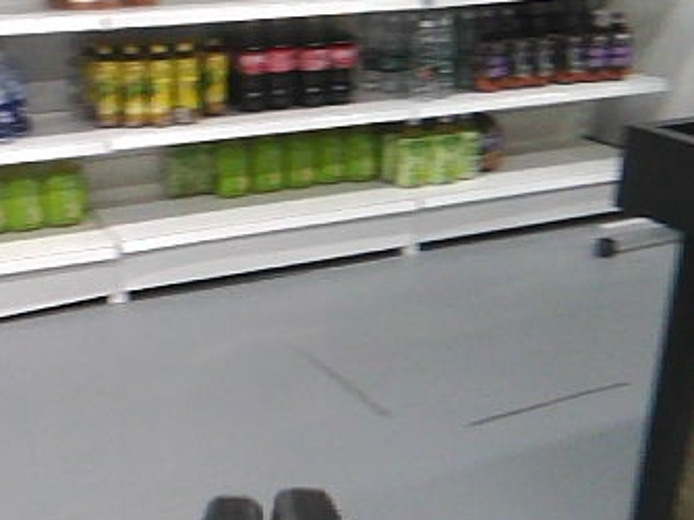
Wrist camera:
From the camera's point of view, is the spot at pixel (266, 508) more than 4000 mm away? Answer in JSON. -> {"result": false}
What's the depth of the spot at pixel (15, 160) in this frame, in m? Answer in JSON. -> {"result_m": 2.471}
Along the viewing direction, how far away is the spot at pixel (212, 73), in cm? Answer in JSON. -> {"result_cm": 277.6}
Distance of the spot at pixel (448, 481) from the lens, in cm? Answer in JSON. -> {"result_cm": 186.7}
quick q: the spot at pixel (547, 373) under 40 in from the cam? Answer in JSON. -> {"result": false}
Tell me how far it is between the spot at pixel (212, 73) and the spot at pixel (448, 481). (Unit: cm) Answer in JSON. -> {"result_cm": 139.9}
